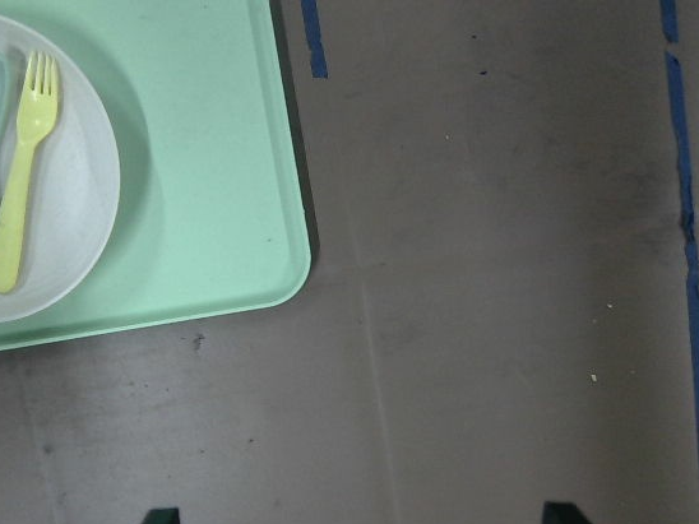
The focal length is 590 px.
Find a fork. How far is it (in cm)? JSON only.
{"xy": [37, 111], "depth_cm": 39.4}
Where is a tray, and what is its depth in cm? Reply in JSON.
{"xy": [211, 236], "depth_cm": 41.4}
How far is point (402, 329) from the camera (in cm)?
42.7
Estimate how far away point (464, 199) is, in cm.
41.3
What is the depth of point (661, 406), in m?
0.43
